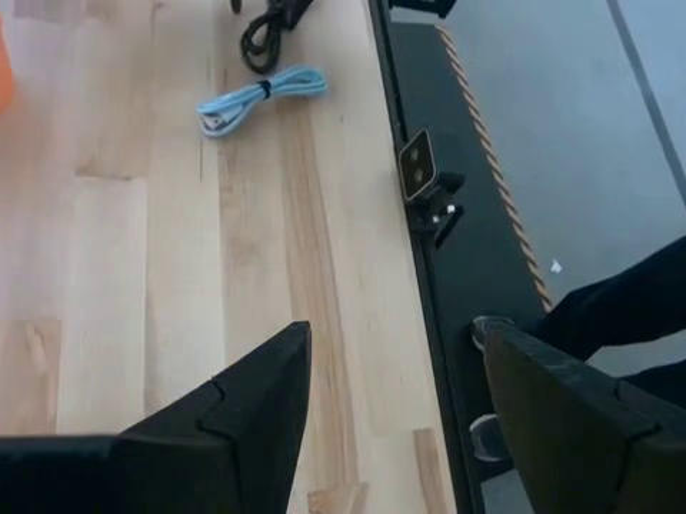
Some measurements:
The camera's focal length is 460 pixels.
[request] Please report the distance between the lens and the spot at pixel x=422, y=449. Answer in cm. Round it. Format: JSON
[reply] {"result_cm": 30}
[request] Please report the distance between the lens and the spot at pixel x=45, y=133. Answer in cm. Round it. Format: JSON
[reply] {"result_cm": 30}
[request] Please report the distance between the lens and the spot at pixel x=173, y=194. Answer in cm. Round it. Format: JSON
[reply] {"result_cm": 31}
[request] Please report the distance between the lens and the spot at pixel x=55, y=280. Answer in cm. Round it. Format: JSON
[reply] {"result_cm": 27}
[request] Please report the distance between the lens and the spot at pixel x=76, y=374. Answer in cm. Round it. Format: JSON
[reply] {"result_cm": 26}
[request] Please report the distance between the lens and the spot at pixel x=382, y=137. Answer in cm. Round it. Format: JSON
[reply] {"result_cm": 38}
